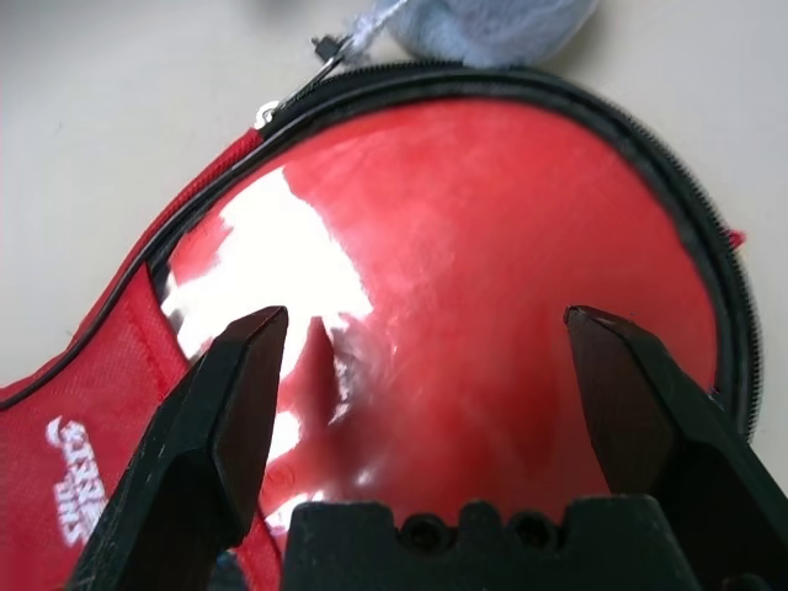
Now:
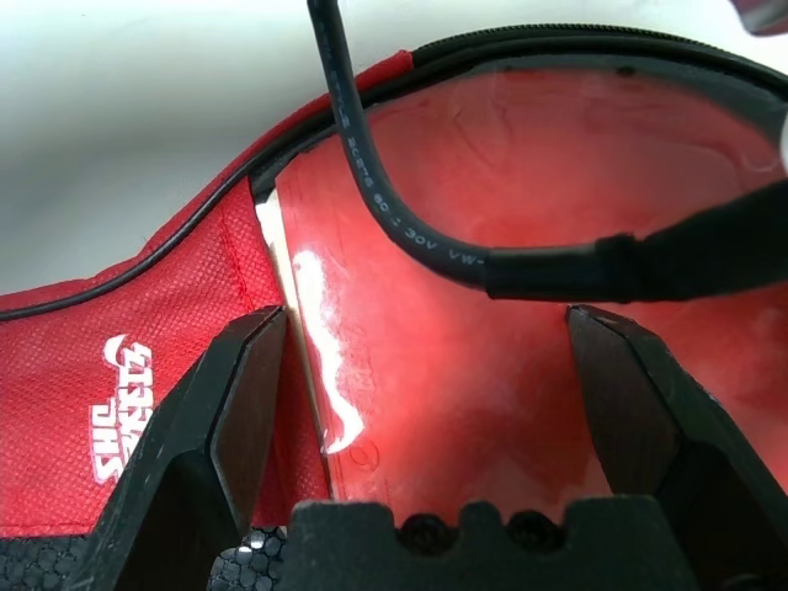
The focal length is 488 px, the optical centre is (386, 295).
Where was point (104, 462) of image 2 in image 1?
[70, 529]
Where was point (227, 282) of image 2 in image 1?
[137, 356]
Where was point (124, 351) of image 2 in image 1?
[63, 431]
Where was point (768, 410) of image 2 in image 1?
hidden
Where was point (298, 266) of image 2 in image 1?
[200, 329]
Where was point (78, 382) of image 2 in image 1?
[35, 467]
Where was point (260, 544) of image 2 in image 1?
hidden
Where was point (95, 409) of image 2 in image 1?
[57, 487]
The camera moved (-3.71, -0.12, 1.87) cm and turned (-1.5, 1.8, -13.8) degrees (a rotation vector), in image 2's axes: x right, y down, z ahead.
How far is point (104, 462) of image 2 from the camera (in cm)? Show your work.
In image 1: (70, 529)
Lens distortion: small
Corrected for the turn = (70, 529) rotated by (1.5, -1.8, 13.8) degrees = (5, 434)
Disparity in x = 5 - 104 = -99 px
Pixels from centre = 5 - 386 = -381 px
Depth = (focal length * move right - pixels from centre * move ahead) / disparity = (488 * (-3.71) - (-381) * 1.87) / (-99) = (-1810.48 - (-712.47)) / (-99) = -1098.01 / (-99) = 11.1 cm
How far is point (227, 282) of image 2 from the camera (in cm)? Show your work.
In image 1: (137, 356)
Lens distortion: small
Corrected for the turn = (137, 356) rotated by (1.5, -1.8, 13.8) degrees = (112, 280)
Disparity in x = 112 - 227 = -115 px
Pixels from centre = 112 - 386 = -274 px
Depth = (focal length * move right - pixels from centre * move ahead) / disparity = (488 * (-3.71) - (-274) * 1.87) / (-115) = (-1810.48 - (-512.38)) / (-115) = -1298.1 / (-115) = 11.3 cm
